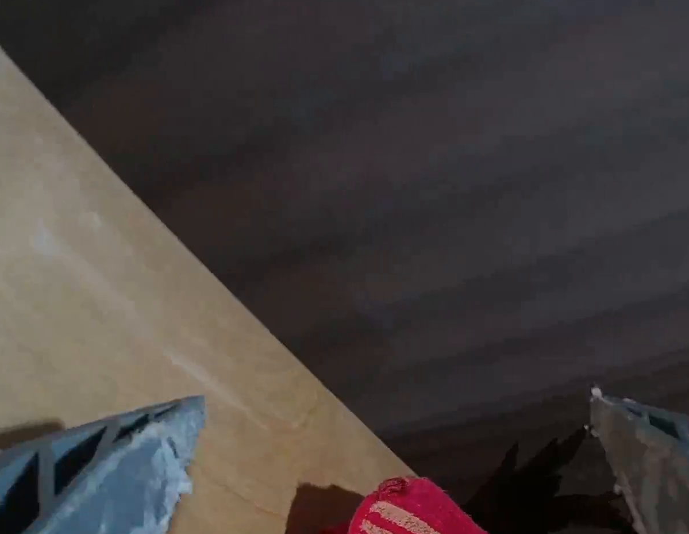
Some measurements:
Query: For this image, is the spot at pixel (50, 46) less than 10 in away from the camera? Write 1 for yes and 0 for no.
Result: 0
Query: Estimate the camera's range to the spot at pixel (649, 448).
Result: 86 mm
